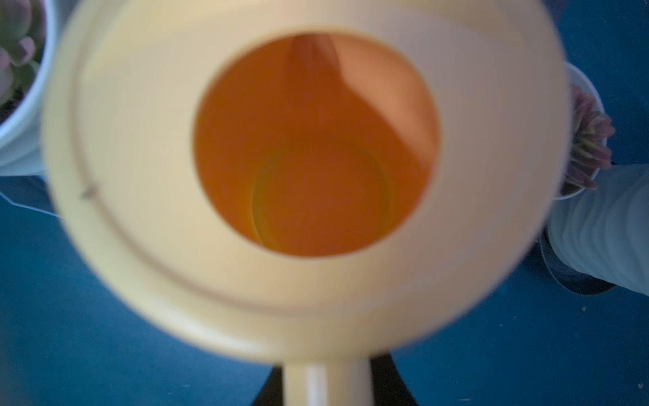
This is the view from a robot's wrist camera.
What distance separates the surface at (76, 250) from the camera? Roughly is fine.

0.18 meters

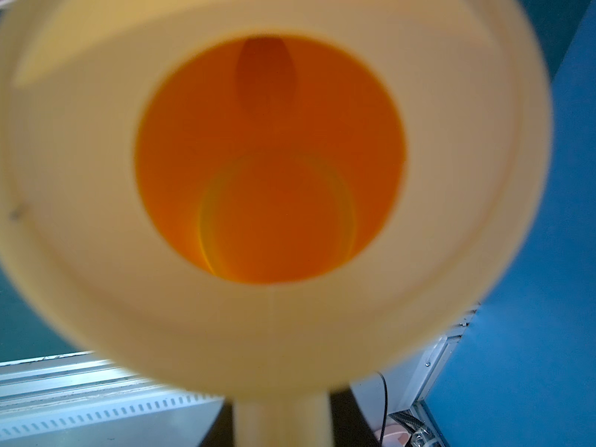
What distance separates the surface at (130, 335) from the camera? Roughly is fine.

0.07 meters

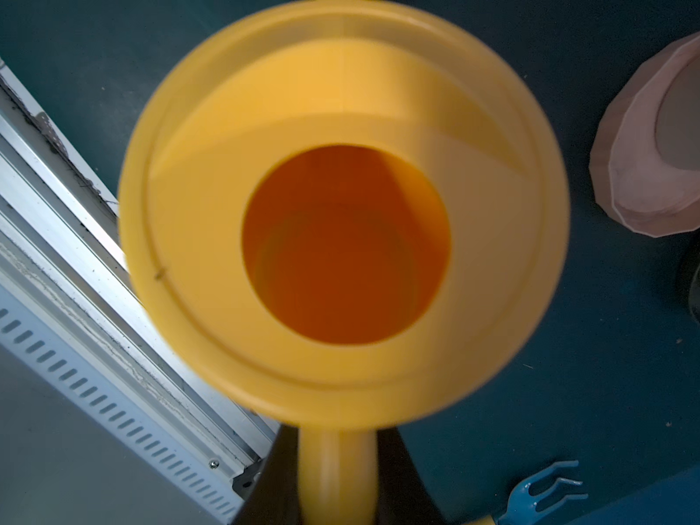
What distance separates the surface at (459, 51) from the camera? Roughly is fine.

0.07 meters

